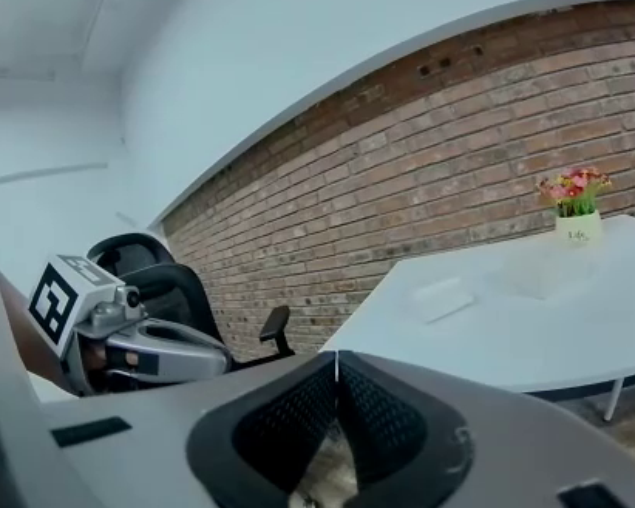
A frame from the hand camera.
container position in the image: [538, 274]
the spot at pixel [519, 96] depth (from camera) (centimeters): 47.6
